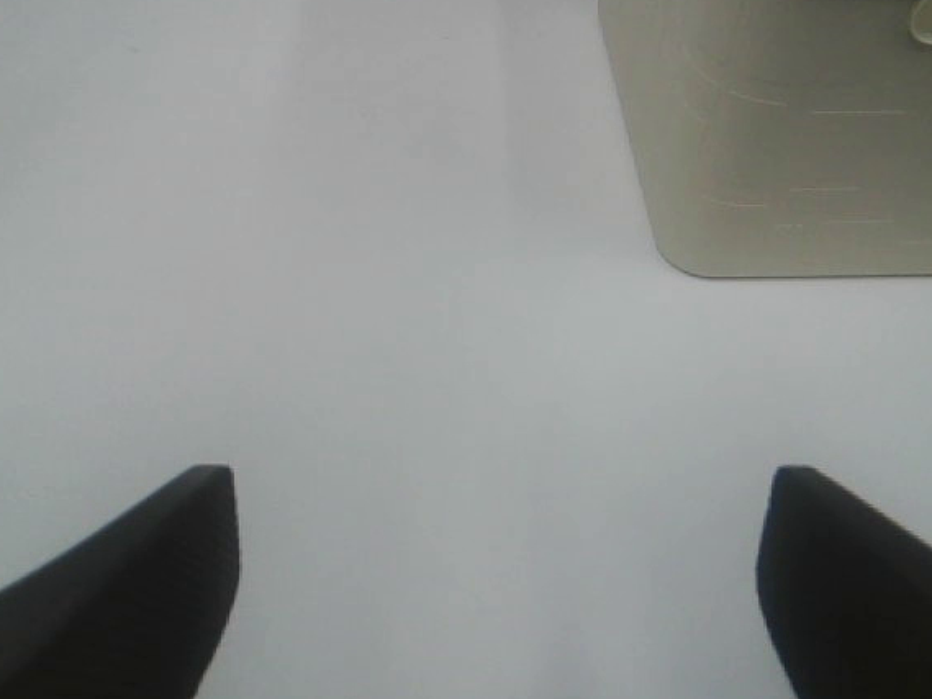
Question: In its own camera frame, must the tool tip rise or drop to point straight at the cream plastic bin near [823, 103]?
A: up B: down
Answer: A

Question: After a 30 in push forward along its pointing axis, is the end effector still shy of the cream plastic bin near [823, 103]?
A: No B: Yes
Answer: A

Question: The cream plastic bin near [823, 103] is on the left or the right of the end effector?
A: left B: right
Answer: B

